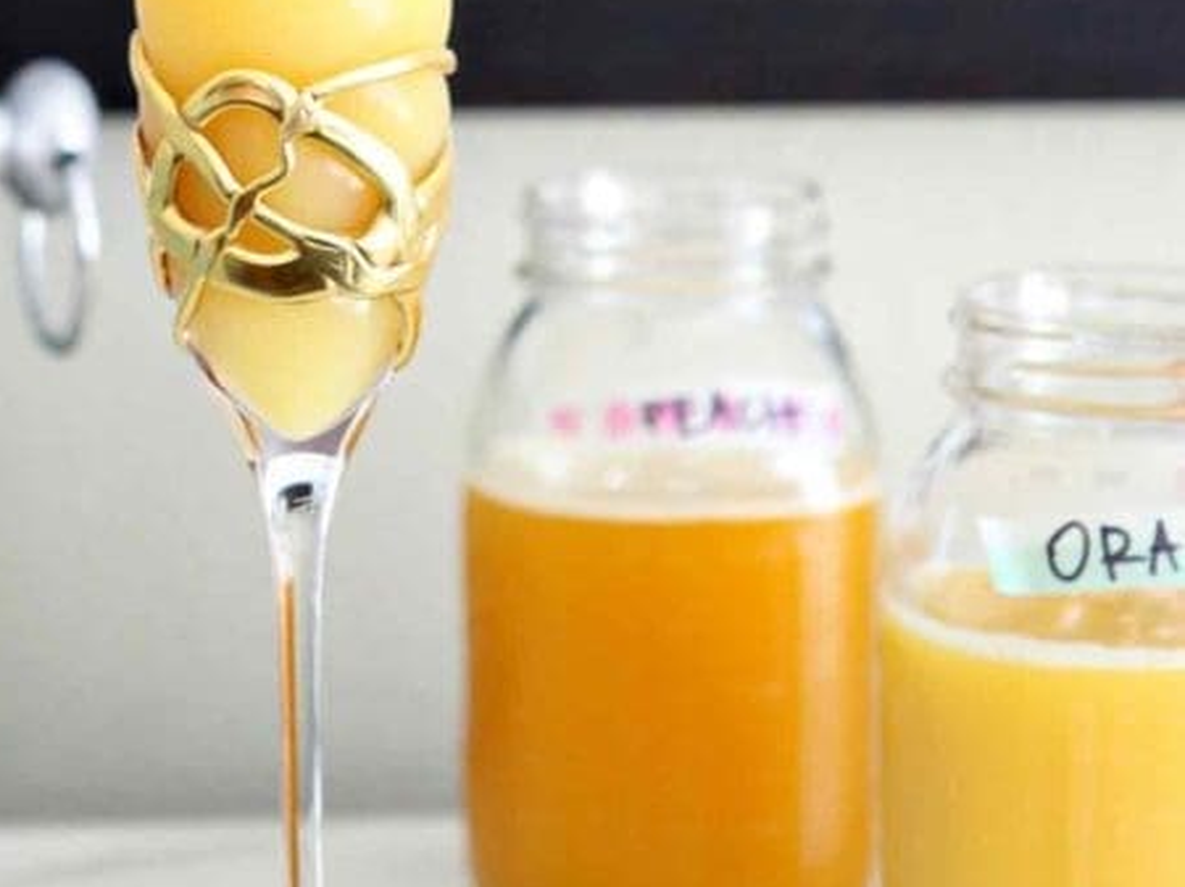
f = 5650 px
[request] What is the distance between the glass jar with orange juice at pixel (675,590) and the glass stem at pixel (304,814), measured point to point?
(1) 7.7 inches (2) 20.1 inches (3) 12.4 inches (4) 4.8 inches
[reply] 4
